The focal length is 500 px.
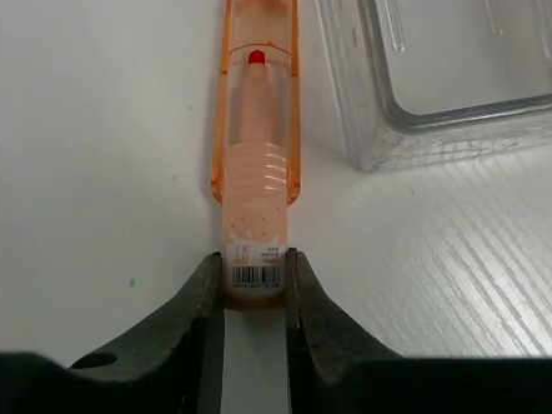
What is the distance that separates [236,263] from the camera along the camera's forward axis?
0.437ft

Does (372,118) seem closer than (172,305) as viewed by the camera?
No

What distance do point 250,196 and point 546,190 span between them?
8.7cm

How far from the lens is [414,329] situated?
142mm

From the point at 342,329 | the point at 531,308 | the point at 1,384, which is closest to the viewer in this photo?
the point at 1,384

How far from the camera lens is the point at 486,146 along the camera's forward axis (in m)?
0.14

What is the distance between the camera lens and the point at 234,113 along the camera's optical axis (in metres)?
0.14

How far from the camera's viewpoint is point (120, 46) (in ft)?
0.52

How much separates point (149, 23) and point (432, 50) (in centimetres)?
9.0

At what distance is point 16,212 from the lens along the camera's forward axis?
153 mm

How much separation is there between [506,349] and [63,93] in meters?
0.15

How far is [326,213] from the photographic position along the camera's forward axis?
14.7cm

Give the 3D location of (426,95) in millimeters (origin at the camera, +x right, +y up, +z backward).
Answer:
(45, 34, -148)

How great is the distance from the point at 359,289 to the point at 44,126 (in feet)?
0.36

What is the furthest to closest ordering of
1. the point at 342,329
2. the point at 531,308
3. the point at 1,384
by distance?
the point at 531,308
the point at 342,329
the point at 1,384

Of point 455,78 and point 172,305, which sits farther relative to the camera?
point 455,78

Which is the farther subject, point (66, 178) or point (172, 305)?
point (66, 178)

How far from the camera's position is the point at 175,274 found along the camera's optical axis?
0.15m

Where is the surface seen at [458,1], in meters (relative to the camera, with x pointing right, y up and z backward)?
(0.056, 0.063, -0.150)

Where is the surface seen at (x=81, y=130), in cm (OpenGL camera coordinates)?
(-6.1, 2.4, -15.5)

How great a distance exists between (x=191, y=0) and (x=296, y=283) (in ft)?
0.32

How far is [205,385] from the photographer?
0.11 metres

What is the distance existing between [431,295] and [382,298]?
0.046 ft
